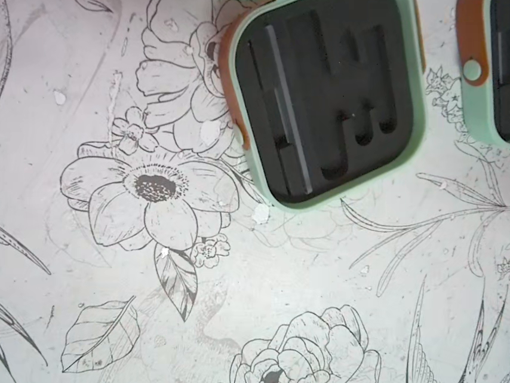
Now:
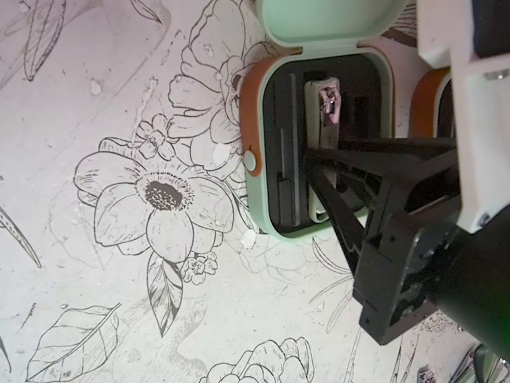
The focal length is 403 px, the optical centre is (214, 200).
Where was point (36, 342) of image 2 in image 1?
[63, 338]
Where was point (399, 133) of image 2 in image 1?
[437, 58]
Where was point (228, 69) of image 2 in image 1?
[199, 39]
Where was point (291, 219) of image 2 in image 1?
[302, 187]
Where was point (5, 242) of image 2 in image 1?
[13, 258]
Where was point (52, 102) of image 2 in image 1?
[21, 122]
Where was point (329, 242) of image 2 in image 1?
[363, 200]
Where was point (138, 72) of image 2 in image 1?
[99, 70]
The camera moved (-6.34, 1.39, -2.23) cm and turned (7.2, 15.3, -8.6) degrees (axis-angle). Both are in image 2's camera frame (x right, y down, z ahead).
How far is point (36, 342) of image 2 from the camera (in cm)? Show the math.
Same point in image 1: (63, 338)
Lens distortion: small, but non-square pixels can throw off triangulation
Depth by eye ≈ 21.6 cm
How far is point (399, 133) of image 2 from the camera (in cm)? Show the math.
Same point in image 1: (437, 58)
Lens distortion: small, but non-square pixels can throw off triangulation
Depth by eye ≈ 30.7 cm
